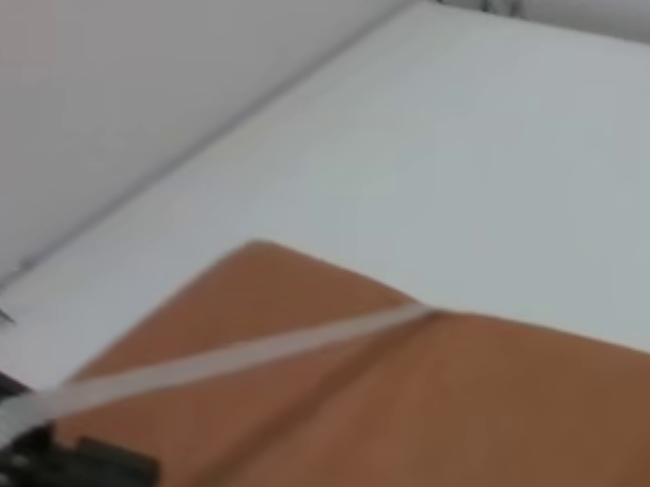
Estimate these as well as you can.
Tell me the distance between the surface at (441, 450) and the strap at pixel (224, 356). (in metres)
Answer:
They're about 0.139 metres apart.
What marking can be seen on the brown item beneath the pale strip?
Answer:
A darker diagonal band, like a shadow
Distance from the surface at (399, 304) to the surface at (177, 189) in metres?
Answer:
It comes to 0.217 metres.
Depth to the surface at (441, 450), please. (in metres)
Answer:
Somewhere near 0.563 metres.
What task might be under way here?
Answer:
Unclear; possibly handling the brown item
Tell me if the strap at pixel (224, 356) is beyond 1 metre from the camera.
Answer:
no
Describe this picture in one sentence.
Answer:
A blurry close view shows a brown, sheet-like item on a white surface, with a pale strip stretching across it from a dark object at the lower left.
